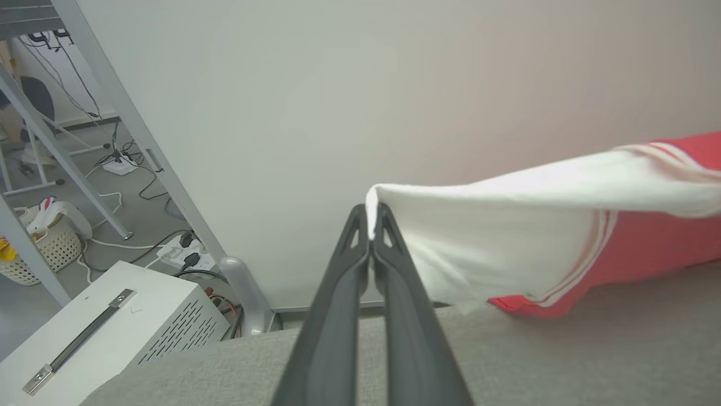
pixel x=147, y=133 → the grey counter at x=563, y=360 length ... 42.2 centimetres
pixel x=147, y=133 z distance from camera ... 29.9 centimetres
depth order pixel x=362, y=104 vs the grey counter at x=563, y=360 - farther ... Pixel x=362, y=104
greater camera distance (pixel x=458, y=62, pixel x=398, y=148) ... Pixel x=398, y=148
